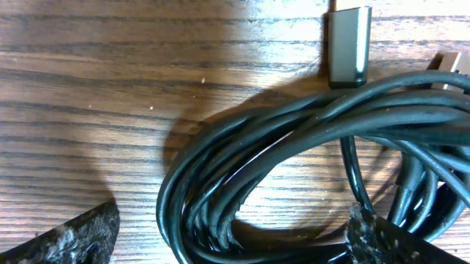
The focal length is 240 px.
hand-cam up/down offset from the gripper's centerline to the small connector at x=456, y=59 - 2.3 in up
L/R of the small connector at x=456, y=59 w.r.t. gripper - right
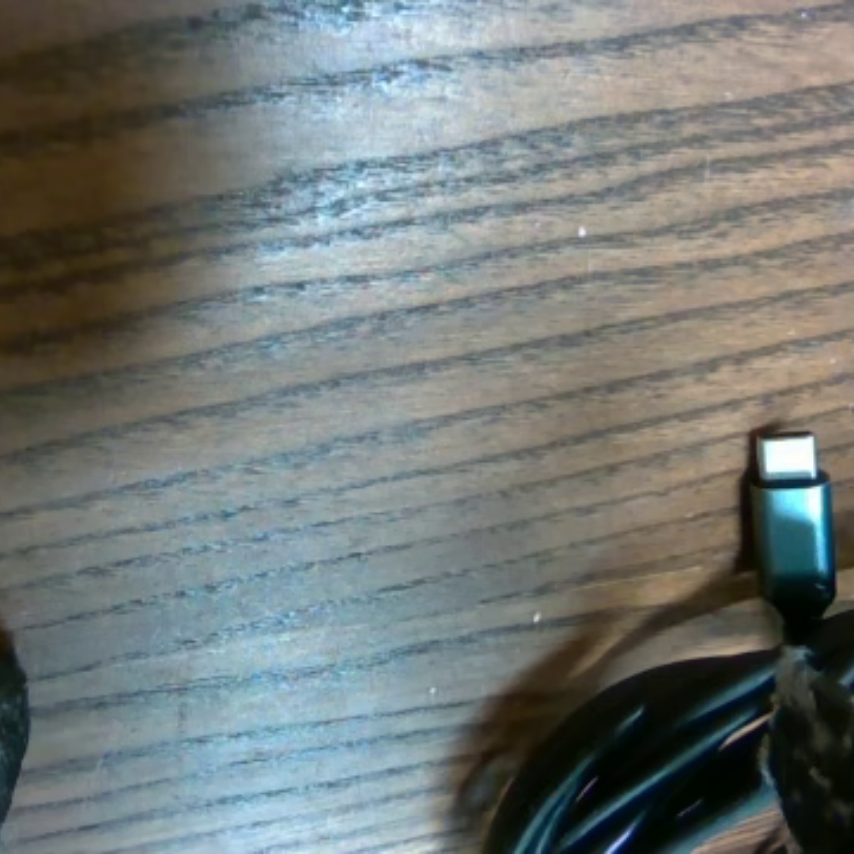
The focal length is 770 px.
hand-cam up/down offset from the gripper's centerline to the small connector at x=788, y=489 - 0.4 in up
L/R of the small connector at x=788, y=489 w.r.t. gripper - right
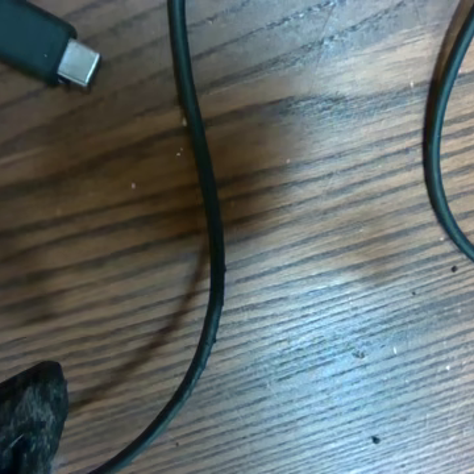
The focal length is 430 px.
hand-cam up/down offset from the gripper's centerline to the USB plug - 2.9 in up
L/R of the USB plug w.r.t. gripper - left
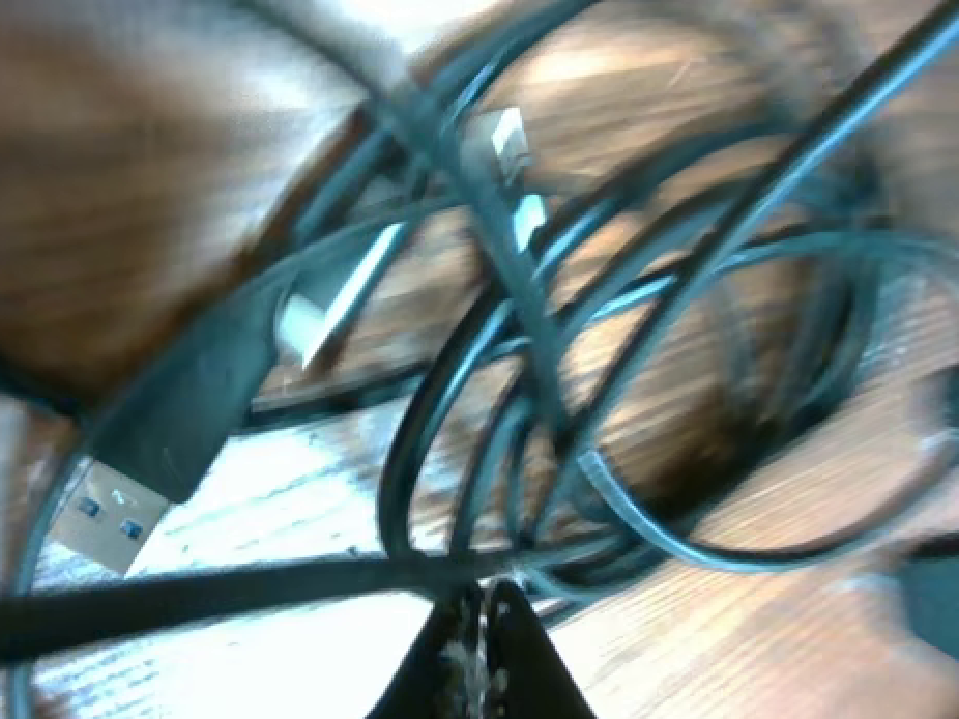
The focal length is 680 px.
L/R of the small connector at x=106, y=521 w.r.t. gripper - left
